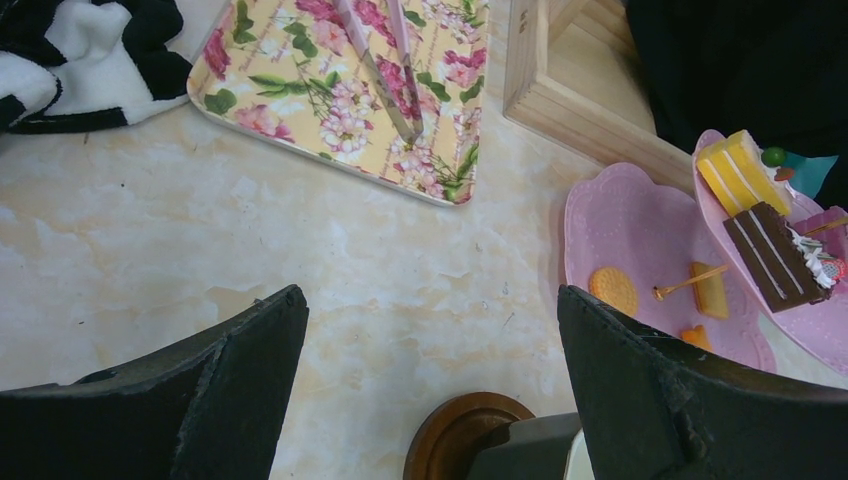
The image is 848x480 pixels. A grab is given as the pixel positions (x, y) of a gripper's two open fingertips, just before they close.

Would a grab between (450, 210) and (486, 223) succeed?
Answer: No

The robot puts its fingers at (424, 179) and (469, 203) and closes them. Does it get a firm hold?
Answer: No

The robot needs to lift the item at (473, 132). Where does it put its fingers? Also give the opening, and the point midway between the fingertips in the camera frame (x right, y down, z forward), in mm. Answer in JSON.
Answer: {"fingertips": [[458, 100], [485, 113]], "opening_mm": 29, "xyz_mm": [38, -123, 400]}

